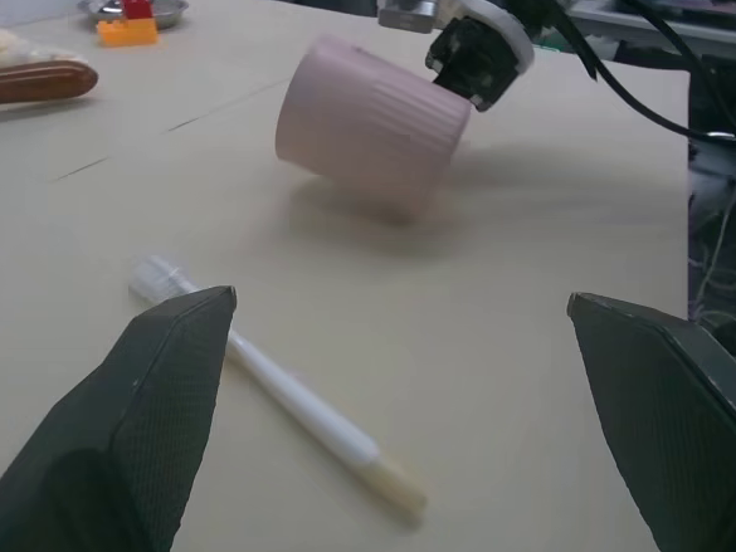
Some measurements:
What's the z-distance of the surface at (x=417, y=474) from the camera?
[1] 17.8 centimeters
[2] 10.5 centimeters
[1]

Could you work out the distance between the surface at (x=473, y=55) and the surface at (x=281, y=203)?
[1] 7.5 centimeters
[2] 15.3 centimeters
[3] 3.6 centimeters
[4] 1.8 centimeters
[2]

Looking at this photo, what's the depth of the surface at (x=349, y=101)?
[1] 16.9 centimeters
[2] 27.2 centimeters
[2]

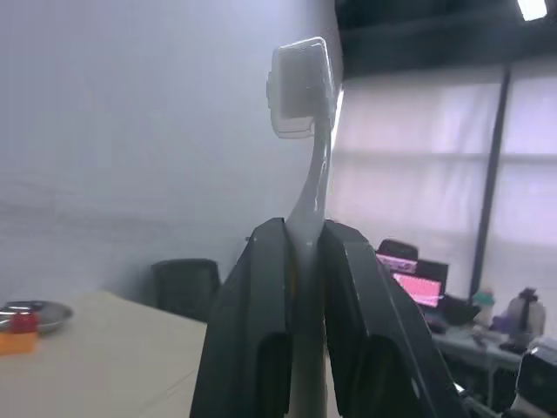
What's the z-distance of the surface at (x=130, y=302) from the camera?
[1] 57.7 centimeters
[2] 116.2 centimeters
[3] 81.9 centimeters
[3]

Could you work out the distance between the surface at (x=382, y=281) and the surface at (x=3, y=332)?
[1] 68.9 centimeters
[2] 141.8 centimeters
[1]

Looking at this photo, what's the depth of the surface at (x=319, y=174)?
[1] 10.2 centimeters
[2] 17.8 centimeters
[1]

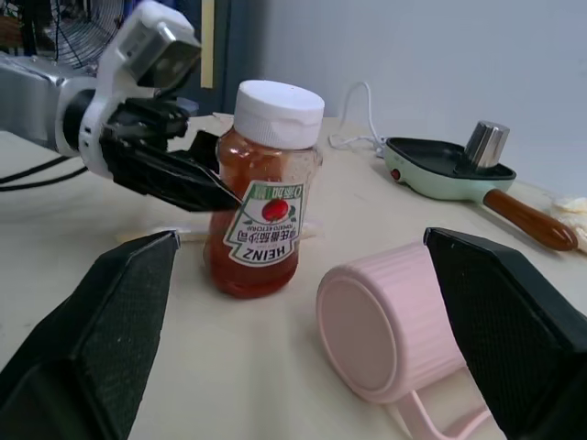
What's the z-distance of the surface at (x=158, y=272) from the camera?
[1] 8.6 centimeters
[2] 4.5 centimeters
[1]

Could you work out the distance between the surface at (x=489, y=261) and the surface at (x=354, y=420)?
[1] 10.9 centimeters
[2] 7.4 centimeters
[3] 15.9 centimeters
[3]

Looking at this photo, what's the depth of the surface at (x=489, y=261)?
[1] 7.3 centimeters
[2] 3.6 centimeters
[1]

